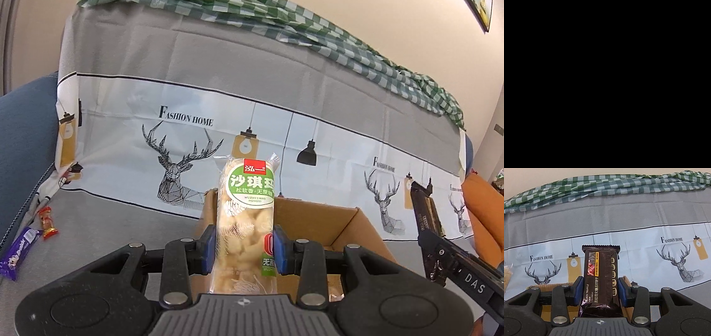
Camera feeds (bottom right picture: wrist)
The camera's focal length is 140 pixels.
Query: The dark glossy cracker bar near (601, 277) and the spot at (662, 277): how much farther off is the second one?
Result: 38.7 cm
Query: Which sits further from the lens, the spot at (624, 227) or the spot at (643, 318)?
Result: the spot at (624, 227)
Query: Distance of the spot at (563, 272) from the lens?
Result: 56.8 cm
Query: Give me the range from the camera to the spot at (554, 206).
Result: 56.8 cm
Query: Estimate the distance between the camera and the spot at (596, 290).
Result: 12.5 cm
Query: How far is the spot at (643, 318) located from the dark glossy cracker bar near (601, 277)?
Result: 8.0 cm
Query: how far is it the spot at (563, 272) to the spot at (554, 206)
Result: 30.4 cm
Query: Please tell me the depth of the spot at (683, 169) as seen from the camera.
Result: 72.3 cm
